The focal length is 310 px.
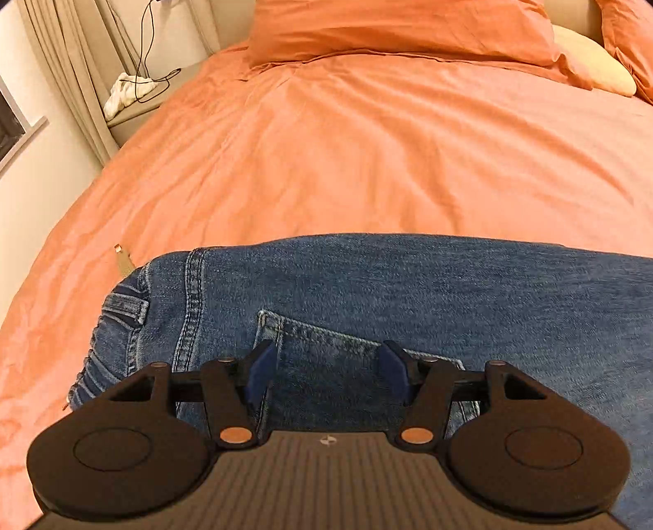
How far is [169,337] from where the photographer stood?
0.15 meters

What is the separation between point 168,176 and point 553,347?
0.42m

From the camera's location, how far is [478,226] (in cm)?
20.5

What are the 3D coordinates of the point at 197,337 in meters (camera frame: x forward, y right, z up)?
(0.149, -0.068, -0.038)

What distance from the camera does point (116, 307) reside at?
0.16 m

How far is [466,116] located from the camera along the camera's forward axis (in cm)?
28.5

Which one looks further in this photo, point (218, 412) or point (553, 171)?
point (553, 171)

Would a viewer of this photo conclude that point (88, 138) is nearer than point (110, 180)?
No

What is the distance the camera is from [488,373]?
8.2cm

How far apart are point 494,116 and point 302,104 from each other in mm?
245

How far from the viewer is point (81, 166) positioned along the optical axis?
82.0 centimetres

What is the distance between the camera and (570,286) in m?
0.14

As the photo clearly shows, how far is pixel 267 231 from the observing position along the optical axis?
0.806ft

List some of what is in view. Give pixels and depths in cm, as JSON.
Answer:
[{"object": "orange duvet", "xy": [367, 161], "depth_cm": 27.1}, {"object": "back pocket", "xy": [326, 351], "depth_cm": 14.4}]

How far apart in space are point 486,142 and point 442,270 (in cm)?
18.5

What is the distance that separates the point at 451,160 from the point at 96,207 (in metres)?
0.48

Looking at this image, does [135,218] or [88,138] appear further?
[88,138]

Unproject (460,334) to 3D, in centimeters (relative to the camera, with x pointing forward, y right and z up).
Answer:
(14.3, 6.9, -3.5)
